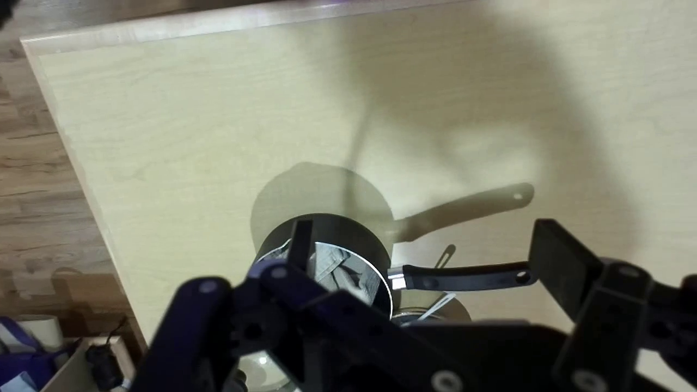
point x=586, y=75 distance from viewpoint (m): 0.48
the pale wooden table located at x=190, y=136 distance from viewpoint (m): 0.54
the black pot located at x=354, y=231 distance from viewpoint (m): 0.55
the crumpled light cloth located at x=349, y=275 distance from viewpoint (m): 0.56
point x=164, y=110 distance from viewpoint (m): 0.53
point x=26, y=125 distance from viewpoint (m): 1.40
